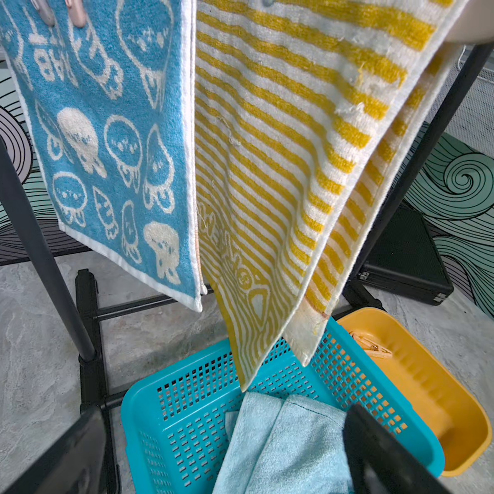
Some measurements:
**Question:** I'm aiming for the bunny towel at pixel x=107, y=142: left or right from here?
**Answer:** left

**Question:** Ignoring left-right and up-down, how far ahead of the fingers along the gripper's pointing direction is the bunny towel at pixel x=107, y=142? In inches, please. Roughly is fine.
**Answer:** 9 inches

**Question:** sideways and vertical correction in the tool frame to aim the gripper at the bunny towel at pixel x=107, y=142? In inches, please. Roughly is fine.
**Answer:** left 4 inches and up 2 inches

